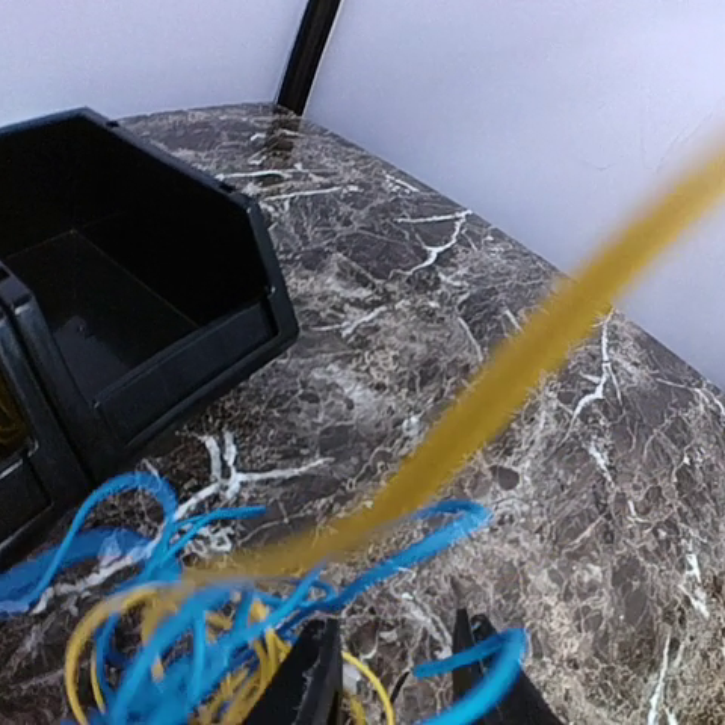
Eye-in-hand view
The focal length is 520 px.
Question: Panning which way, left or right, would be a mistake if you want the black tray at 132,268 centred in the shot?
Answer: right

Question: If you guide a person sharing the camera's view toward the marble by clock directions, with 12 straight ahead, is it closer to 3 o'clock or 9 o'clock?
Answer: 3 o'clock

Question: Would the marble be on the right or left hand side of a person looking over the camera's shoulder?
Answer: right

